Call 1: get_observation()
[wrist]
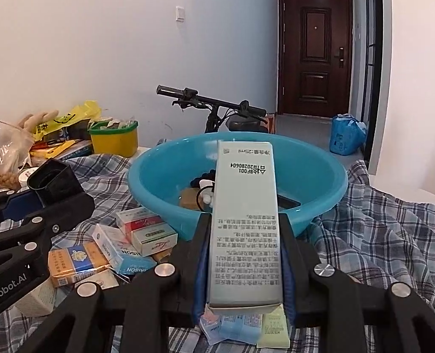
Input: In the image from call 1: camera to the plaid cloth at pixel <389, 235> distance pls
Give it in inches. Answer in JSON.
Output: {"answer_in": 13}
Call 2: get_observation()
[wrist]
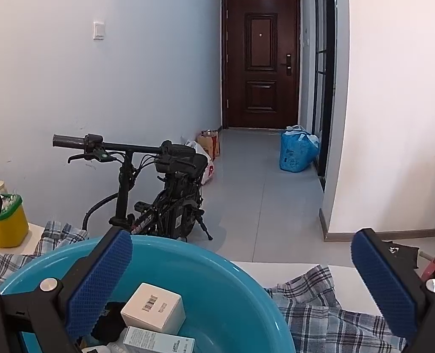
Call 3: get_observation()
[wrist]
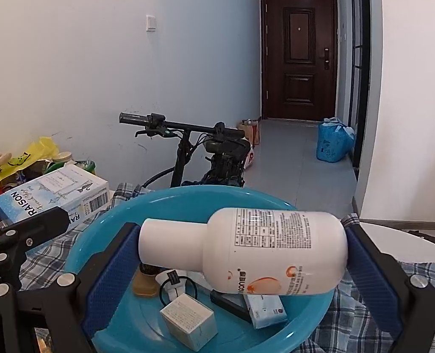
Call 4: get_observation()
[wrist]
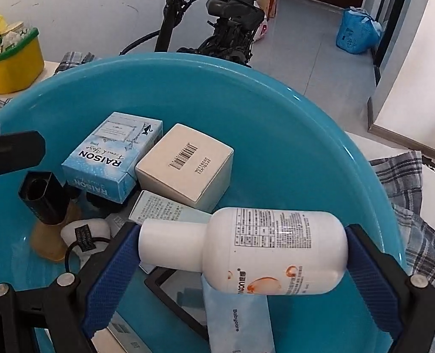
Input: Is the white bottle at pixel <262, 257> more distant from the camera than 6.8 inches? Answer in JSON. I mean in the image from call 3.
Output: {"answer": false}
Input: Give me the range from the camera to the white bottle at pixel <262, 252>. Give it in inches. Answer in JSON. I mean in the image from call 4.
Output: {"answer_in": 4}
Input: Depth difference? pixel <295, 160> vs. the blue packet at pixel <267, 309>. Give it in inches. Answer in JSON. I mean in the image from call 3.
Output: {"answer_in": 92}
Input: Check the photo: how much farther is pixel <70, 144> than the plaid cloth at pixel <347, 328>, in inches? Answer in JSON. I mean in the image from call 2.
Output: {"answer_in": 15}
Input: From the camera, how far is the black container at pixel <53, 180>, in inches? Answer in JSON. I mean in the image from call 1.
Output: {"answer_in": 5}
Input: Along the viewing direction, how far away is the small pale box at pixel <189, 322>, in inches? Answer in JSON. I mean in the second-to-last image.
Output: {"answer_in": 10}
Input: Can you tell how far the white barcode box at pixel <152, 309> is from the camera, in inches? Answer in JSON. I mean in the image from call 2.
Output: {"answer_in": 11}
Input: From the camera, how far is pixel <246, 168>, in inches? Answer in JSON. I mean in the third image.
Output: {"answer_in": 99}
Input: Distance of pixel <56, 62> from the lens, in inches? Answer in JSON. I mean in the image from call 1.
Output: {"answer_in": 29}
